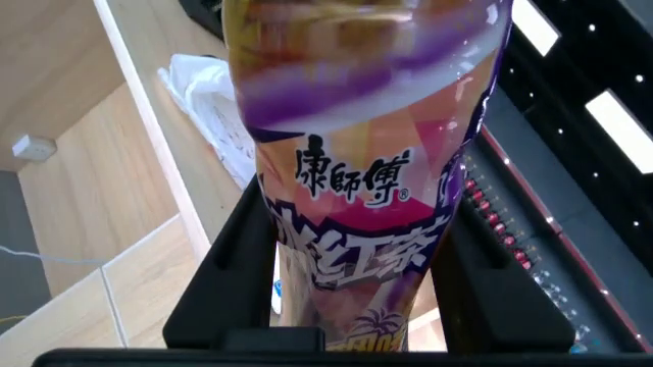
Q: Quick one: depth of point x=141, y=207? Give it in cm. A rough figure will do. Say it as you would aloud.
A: one hundred eleven centimetres
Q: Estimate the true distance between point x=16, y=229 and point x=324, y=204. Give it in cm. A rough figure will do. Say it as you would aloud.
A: one hundred fifty centimetres
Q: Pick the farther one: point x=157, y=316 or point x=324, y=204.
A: point x=157, y=316
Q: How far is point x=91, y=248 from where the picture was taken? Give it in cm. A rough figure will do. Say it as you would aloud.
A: one hundred seventeen centimetres
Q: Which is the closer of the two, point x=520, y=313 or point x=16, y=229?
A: point x=520, y=313
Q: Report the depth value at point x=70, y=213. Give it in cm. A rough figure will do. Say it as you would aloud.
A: one hundred twenty-four centimetres
